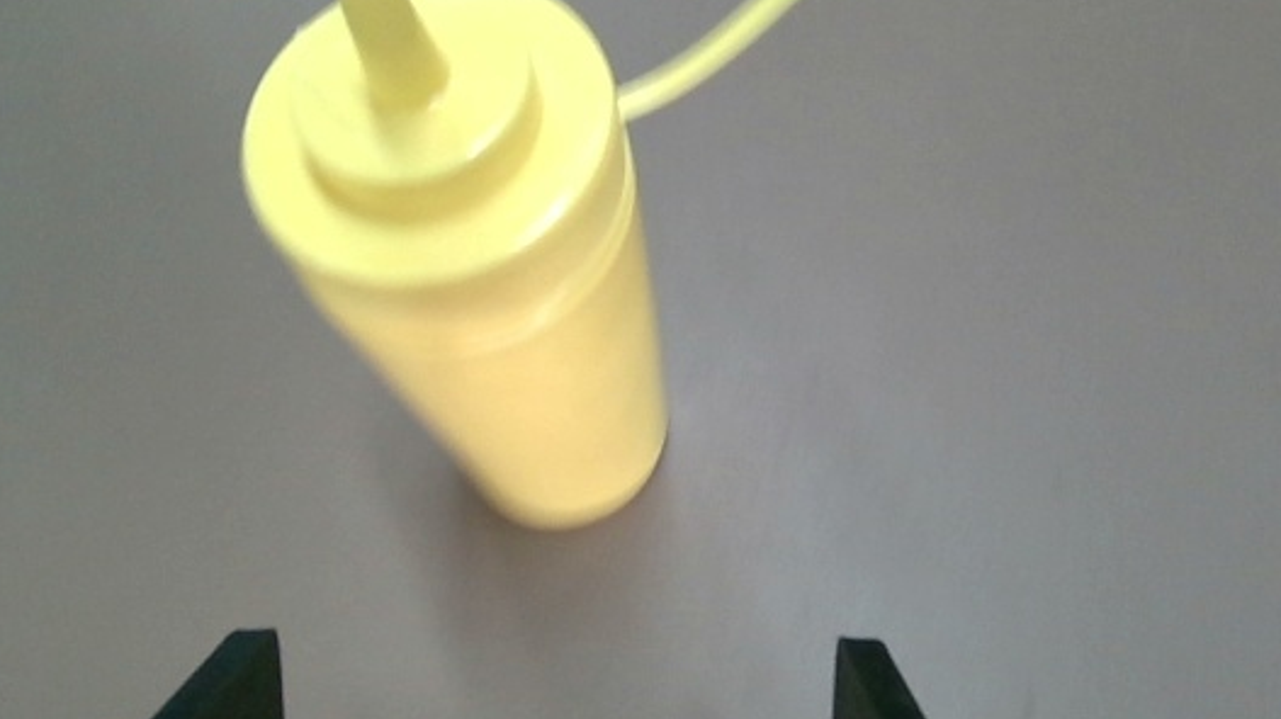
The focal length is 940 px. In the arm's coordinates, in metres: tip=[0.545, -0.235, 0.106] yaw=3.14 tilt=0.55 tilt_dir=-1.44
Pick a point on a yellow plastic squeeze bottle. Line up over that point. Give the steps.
Yellow plastic squeeze bottle: at (441, 185)
Where the gripper would land: (620, 689)
Error right in the picture ~ -0.010 m
Error up in the picture ~ 0.060 m
Picture right, in the arm's axes = (cos(yaw), sin(yaw)) = (cos(3.14), sin(3.14)) = (-1.000, 0.002)
Picture up, in the arm's axes = (-sin(yaw), cos(yaw)) = (-0.002, -1.000)
Move = error right * picture right + error up * picture up = -0.010 * (-1.000, 0.002) + 0.060 * (-0.002, -1.000) = (0.010, -0.060) m
Target = tip + move = (0.545, -0.235) + (0.010, -0.060) = (0.555, -0.295) m
Distance to move = sqrt(0.010**2 + (-0.060)**2) = 0.061 m
Lined up before moving (within 0.02 m)? 0.061 >= 0.02, so no
